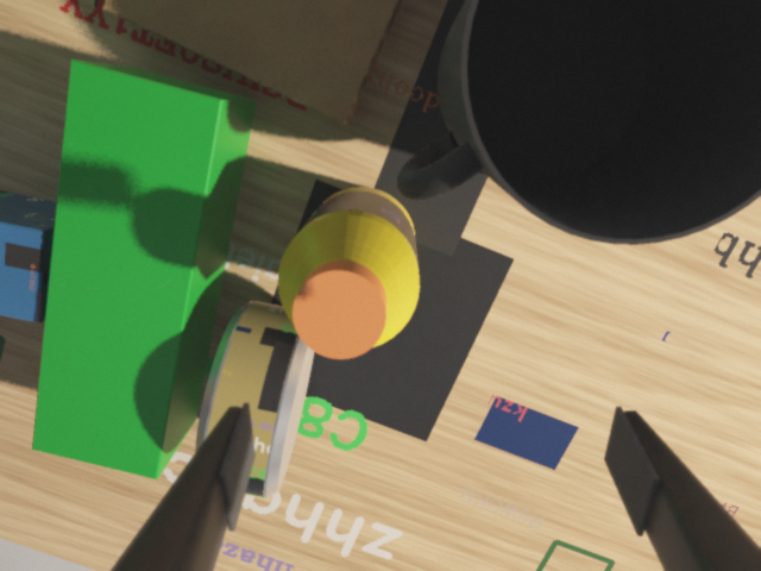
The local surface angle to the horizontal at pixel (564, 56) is 0 degrees.
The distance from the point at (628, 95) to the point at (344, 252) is 16.0 cm.
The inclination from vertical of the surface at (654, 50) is 1 degree.
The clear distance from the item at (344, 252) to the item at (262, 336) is 0.7 cm.
